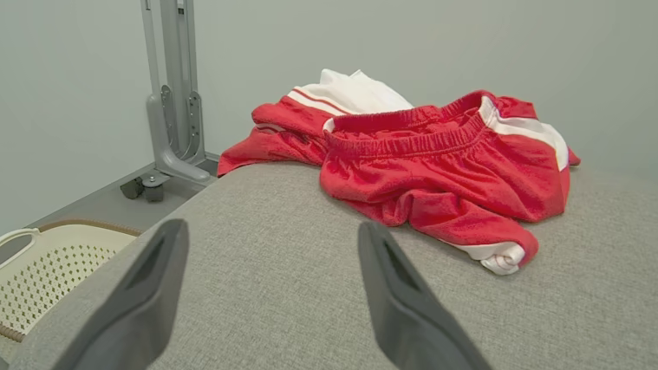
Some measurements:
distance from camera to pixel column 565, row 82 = 760 millimetres.
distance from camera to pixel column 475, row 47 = 786 millimetres.
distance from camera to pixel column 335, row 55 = 883 millimetres.
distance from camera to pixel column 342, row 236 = 335 millimetres.
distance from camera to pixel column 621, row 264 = 328 millimetres.
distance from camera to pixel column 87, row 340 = 63 millimetres.
